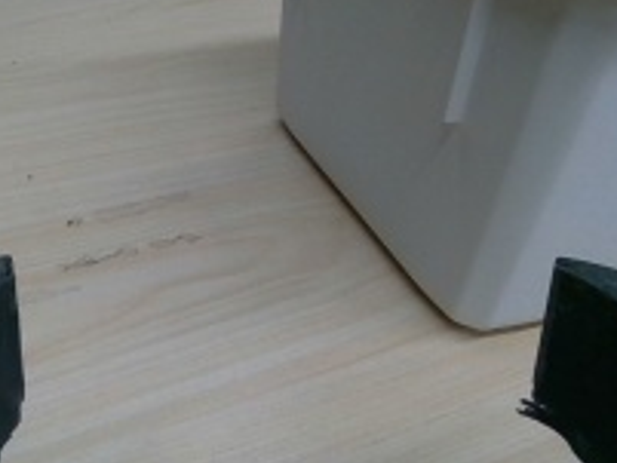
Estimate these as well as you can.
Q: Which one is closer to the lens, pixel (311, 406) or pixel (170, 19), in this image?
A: pixel (311, 406)
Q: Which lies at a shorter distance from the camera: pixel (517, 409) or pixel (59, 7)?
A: pixel (517, 409)
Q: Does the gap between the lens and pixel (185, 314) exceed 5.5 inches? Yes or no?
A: yes
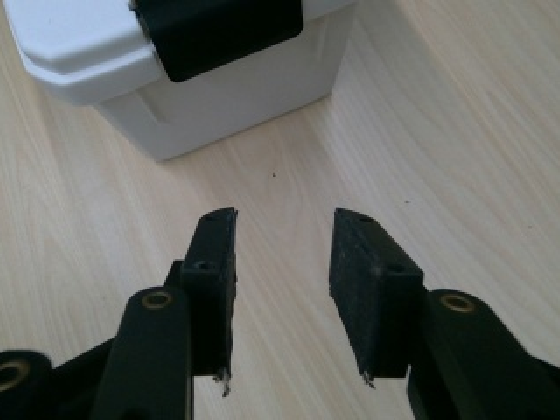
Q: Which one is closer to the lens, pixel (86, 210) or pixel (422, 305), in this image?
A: pixel (422, 305)
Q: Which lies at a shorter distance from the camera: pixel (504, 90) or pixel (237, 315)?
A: pixel (237, 315)
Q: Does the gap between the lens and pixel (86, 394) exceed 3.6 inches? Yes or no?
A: no
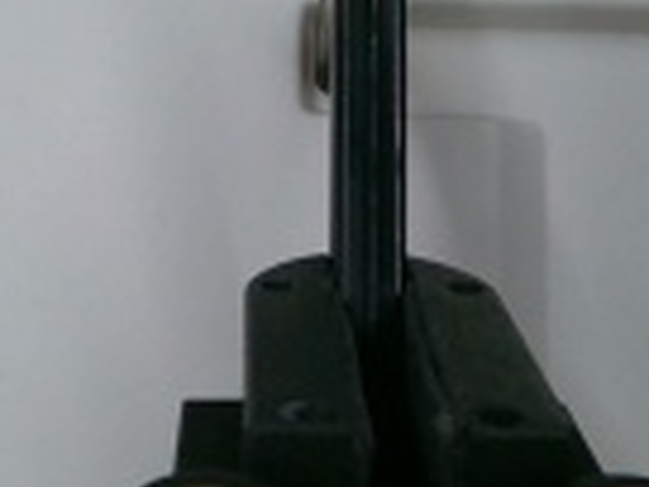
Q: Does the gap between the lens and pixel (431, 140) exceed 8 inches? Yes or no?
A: no
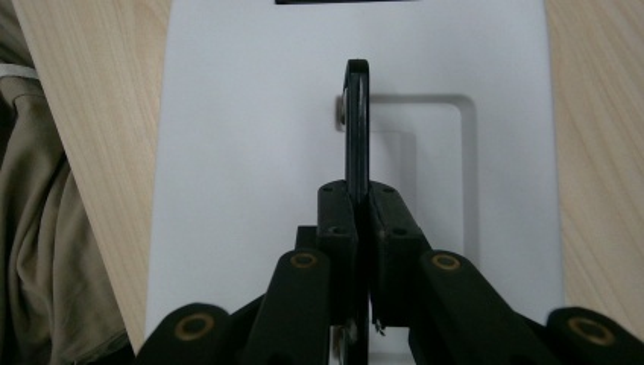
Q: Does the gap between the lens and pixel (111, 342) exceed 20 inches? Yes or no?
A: no
